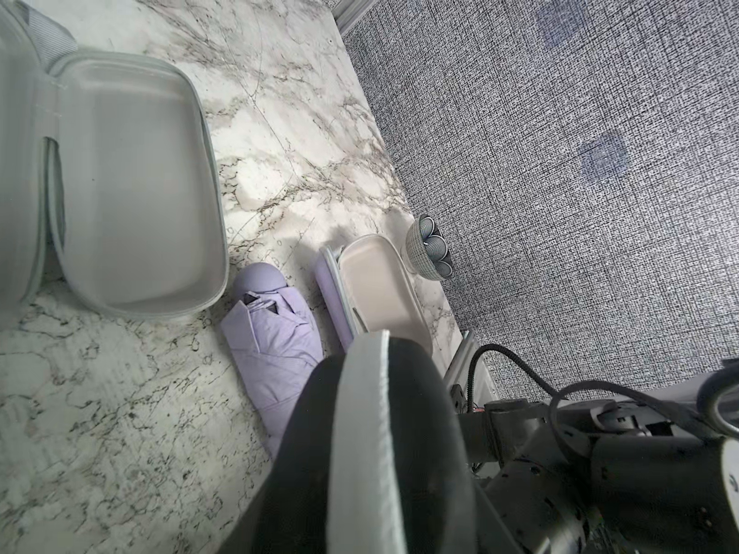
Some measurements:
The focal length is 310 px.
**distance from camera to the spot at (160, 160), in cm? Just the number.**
22.8

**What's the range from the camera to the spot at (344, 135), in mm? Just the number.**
514

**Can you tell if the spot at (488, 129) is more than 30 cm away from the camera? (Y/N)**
Y.

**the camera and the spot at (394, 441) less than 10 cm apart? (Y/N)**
Y.

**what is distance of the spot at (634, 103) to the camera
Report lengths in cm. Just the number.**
54.4

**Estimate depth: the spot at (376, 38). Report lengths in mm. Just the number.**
679

